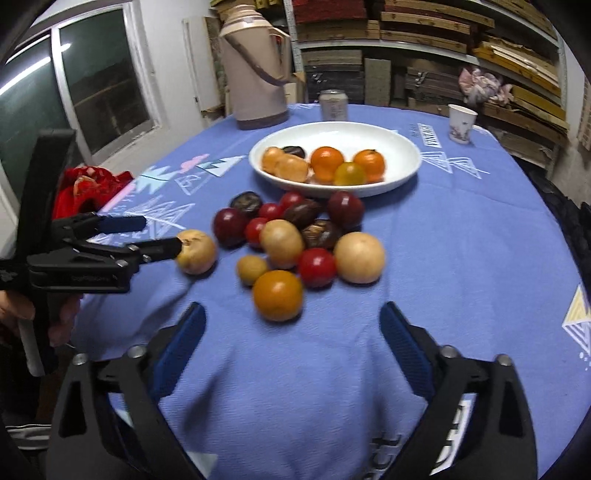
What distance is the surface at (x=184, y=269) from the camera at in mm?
That's 199 millimetres.
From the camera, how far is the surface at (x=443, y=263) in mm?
182 millimetres, roughly.
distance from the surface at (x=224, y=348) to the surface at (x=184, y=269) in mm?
It comes to 87 millimetres.
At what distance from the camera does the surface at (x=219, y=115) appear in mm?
1554 millimetres.
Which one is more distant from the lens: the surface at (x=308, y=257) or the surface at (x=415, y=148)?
The more distant is the surface at (x=415, y=148).
